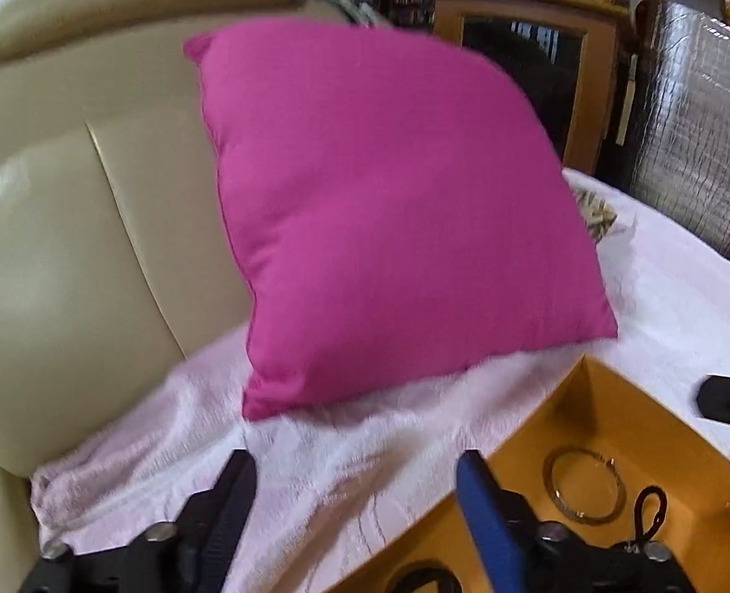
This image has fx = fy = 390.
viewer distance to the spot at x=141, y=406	0.262 meters.
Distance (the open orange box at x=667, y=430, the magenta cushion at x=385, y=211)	0.252 meters.
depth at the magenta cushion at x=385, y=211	0.245 meters.
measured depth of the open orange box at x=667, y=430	0.200 meters.
